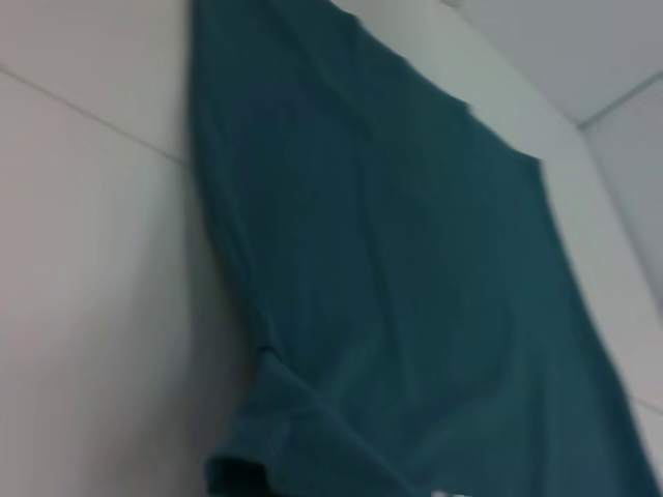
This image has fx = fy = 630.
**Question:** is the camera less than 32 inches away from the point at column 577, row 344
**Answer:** Yes.

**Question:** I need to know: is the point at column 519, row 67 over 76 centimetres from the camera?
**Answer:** Yes.

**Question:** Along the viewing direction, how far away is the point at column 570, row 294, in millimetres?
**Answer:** 670 millimetres.

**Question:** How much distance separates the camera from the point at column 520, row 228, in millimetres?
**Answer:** The camera is 667 millimetres from the point at column 520, row 228.

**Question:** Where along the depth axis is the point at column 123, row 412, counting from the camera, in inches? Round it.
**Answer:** Its depth is about 10 inches.

